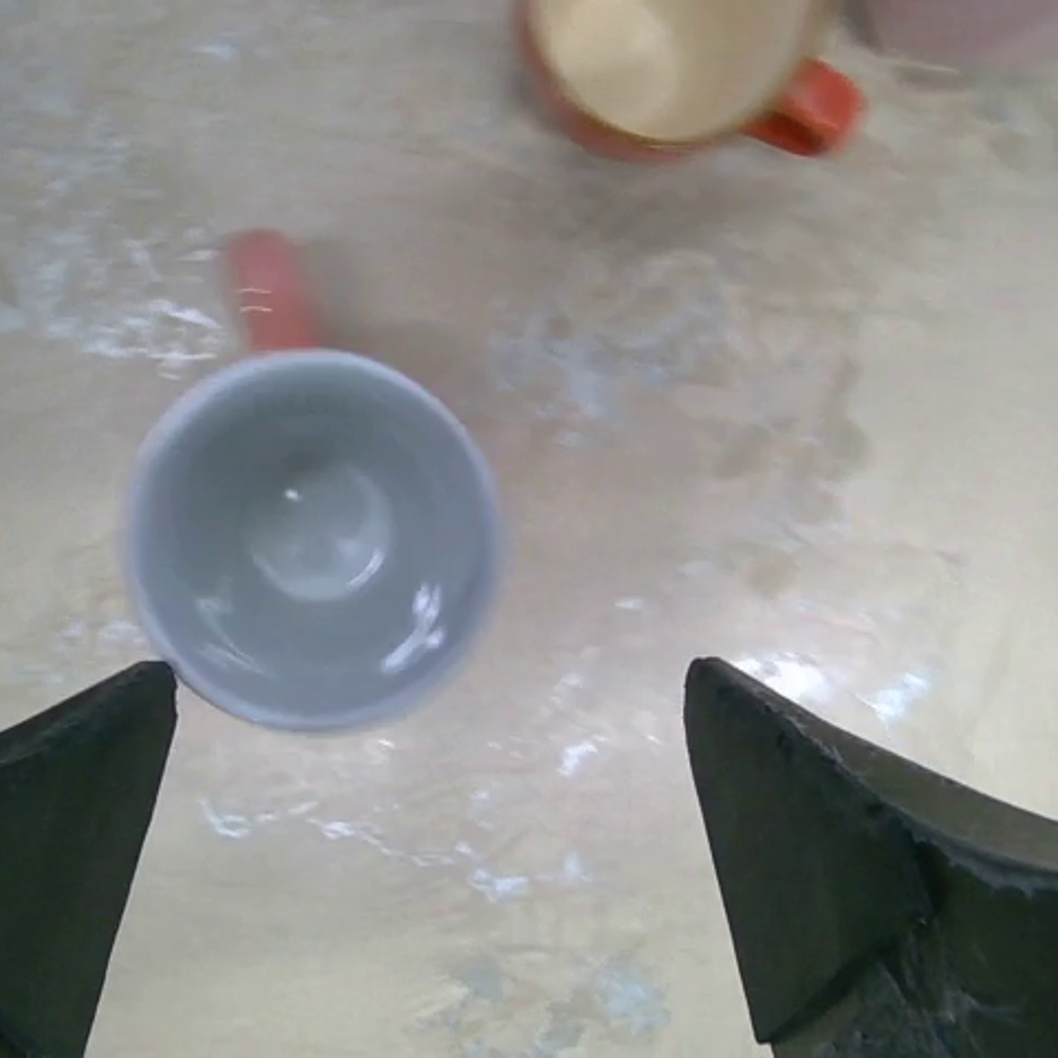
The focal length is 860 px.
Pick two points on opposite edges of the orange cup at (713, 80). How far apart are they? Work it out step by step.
Physical size ~ 7.1 cm
Opposite edges: (532, 80), (851, 80)
Size in pixels = 851 - 532 = 319 px
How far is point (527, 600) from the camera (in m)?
0.26
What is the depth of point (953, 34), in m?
0.21
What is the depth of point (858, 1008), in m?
0.08
